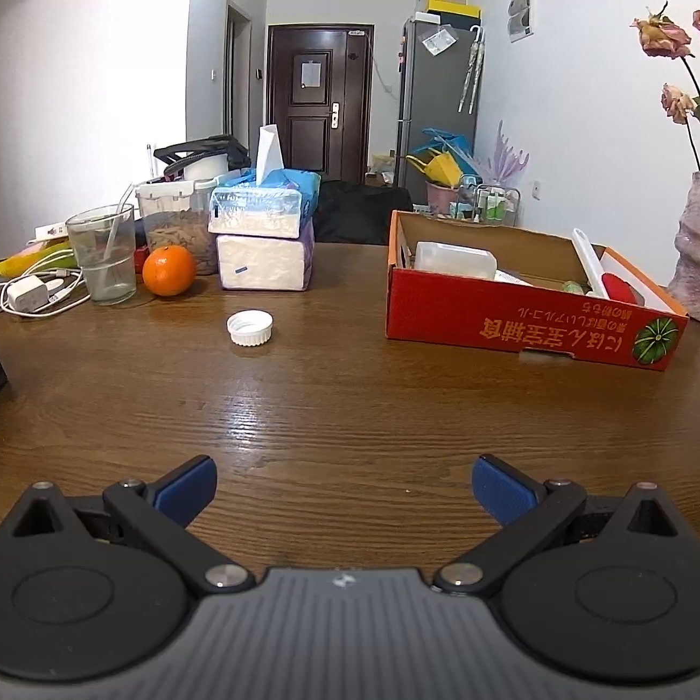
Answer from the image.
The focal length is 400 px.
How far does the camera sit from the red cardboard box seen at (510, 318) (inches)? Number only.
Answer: 13.3
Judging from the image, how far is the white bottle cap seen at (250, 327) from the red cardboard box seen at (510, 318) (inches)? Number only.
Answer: 9.1
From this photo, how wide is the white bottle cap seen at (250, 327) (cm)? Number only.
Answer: 4.2
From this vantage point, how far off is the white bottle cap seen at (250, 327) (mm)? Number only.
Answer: 354
